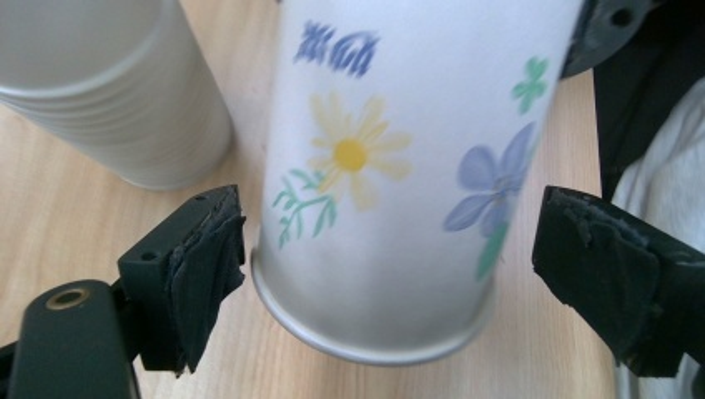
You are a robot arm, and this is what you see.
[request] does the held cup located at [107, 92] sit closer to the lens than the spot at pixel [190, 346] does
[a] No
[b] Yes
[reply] [a]
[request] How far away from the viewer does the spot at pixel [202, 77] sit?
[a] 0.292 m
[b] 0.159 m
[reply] [b]
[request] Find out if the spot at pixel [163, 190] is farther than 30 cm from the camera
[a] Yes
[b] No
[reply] [b]
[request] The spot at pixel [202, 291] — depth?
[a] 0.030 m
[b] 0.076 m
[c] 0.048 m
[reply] [b]
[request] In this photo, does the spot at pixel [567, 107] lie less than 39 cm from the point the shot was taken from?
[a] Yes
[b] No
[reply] [a]
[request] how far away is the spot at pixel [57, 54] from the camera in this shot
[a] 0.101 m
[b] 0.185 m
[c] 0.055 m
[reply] [a]
